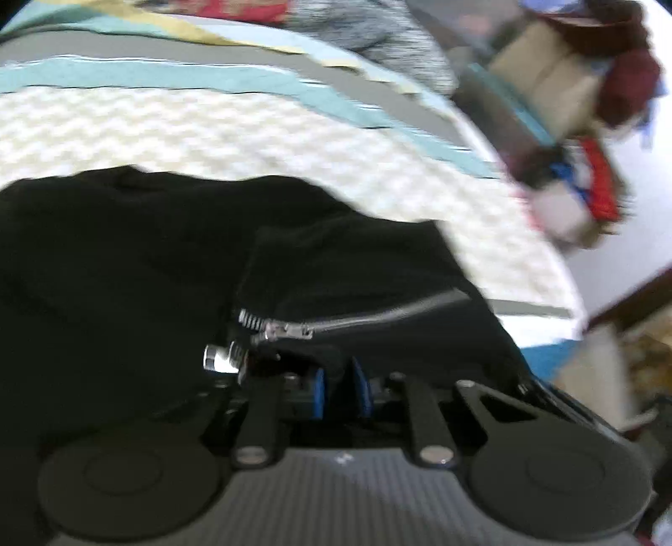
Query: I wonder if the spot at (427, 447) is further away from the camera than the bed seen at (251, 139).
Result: No
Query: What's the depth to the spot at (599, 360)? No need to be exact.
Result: ~150 centimeters
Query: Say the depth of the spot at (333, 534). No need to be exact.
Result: ~4 centimeters
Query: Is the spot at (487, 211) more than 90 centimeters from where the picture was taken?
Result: No
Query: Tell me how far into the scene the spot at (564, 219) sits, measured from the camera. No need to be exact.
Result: ~63 centimeters
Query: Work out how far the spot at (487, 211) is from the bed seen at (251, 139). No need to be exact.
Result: ~35 centimeters
